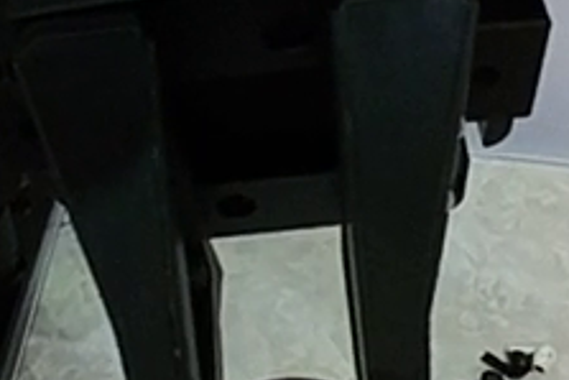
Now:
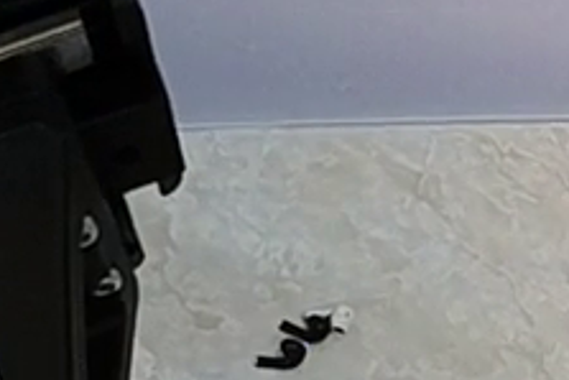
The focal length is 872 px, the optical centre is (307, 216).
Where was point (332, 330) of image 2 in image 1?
[533, 368]
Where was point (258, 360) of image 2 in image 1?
out of view
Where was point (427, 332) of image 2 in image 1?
out of view
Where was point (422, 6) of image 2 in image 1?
out of view
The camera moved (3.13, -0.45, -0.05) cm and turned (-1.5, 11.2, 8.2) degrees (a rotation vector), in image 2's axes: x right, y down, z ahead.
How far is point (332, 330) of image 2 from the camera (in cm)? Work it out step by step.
Match in image 1: (533, 368)
Lens distortion: too large to triangulate
Estimated depth ~ 55.2 cm
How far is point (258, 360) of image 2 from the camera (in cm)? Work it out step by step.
Match in image 1: out of view, so can't triangulate
Estimated depth ~ 52.9 cm
